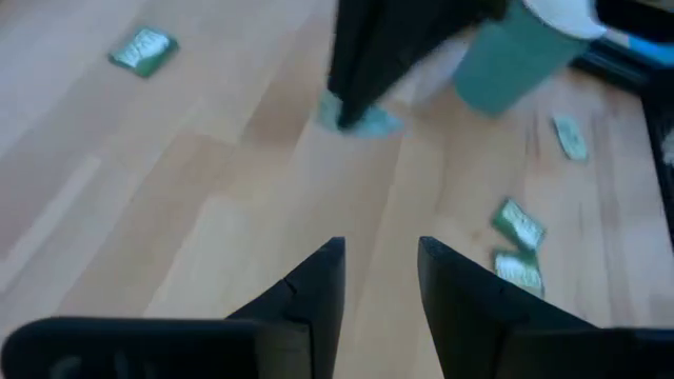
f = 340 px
Input: If I'm looking through this camera, how far away is the spot at 537,41?
Output: 0.301 m
Input: I'm wondering how far the spot at 549,123 is from the spot at 22,256.
Output: 0.518 m
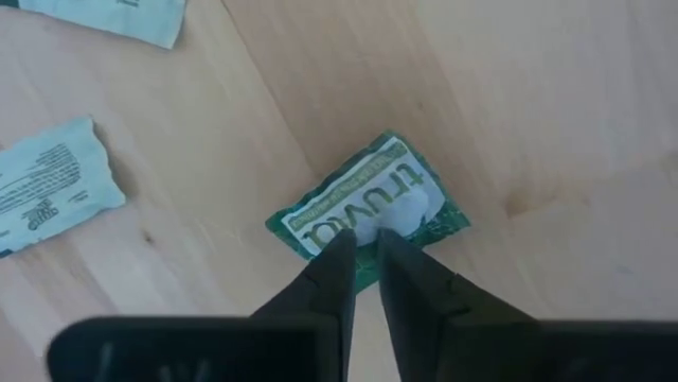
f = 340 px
Input: If I'm looking through this camera, how far away is the spot at 343,67?
Output: 0.082 m
Input: I'm wondering how far the spot at 488,58 is from the spot at 83,285.
Output: 0.127 m
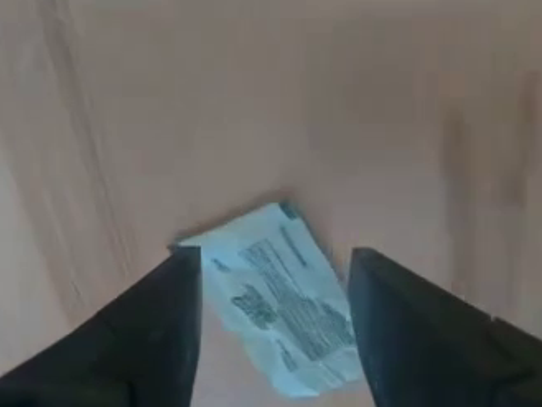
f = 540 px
Input: If I'm looking through this camera, how far away is the spot at 442,5?
Output: 0.104 m
Input: I'm wondering how far the spot at 154,66 is from the spot at 257,191.
Output: 0.037 m
